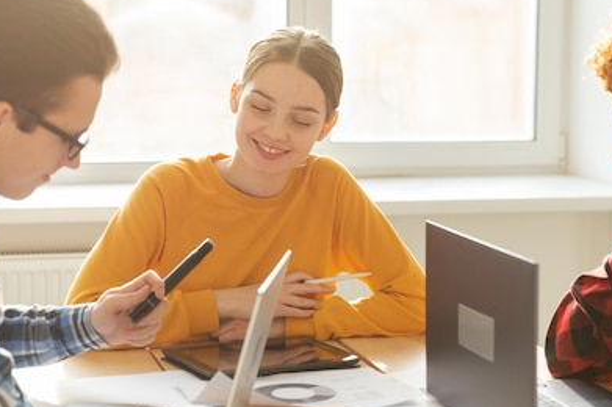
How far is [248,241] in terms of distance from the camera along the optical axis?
2.16 metres

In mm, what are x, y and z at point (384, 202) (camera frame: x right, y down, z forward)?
(197, -2, 3068)

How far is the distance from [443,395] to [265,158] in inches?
26.9

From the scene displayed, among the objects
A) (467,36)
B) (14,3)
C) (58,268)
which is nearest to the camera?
(14,3)

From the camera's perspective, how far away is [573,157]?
363 cm

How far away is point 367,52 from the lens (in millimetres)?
3476

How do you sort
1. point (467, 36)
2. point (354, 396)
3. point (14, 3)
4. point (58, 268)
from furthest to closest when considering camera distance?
1. point (467, 36)
2. point (58, 268)
3. point (354, 396)
4. point (14, 3)

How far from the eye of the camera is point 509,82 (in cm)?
362

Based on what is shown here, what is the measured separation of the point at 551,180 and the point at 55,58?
235 cm

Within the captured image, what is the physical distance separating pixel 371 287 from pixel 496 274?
2.54ft

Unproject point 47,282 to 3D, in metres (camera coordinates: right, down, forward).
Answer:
(-0.64, 0.20, 3.03)

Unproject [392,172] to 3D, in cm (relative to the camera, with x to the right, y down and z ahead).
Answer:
(25, -9, 352)

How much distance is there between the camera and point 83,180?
332cm

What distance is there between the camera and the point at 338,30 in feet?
11.3

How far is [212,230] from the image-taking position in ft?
7.04

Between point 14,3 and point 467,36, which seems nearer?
point 14,3

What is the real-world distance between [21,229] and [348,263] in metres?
1.11

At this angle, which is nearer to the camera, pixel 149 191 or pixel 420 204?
pixel 149 191

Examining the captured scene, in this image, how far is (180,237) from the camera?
2136 millimetres

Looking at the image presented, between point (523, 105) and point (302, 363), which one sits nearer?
point (302, 363)

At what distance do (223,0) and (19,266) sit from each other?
92 centimetres

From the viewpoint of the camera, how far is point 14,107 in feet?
4.52

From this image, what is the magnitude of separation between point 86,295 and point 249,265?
301 millimetres
